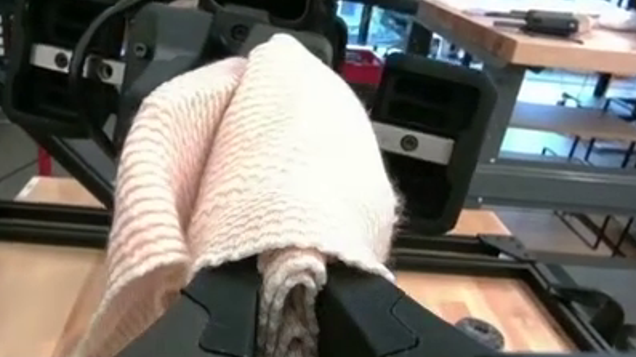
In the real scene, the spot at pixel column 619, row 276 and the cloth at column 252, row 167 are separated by 244.8 cm, point to point.
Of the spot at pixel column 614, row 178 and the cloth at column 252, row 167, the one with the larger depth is the spot at pixel column 614, row 178.
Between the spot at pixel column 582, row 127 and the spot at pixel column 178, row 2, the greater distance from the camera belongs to the spot at pixel column 582, row 127.
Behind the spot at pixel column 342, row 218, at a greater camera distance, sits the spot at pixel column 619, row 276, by 212.4 cm.
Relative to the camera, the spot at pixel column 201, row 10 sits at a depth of 20.0 cm.
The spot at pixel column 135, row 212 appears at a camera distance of 10.7 cm.
